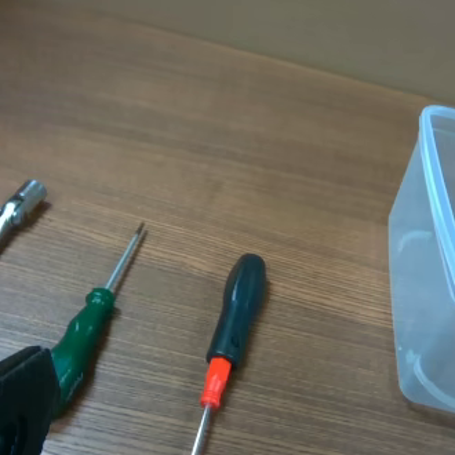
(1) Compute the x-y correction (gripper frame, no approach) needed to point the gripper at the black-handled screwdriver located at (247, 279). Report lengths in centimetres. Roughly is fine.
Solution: left 1 / down 8
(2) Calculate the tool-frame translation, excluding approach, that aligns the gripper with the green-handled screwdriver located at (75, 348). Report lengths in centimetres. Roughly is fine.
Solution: left 10 / down 9
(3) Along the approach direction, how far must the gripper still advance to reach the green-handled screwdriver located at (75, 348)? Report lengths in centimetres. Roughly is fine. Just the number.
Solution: 10
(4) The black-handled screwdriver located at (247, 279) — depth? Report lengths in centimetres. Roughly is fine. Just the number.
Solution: 27
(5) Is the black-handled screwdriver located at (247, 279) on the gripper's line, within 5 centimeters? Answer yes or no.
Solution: No
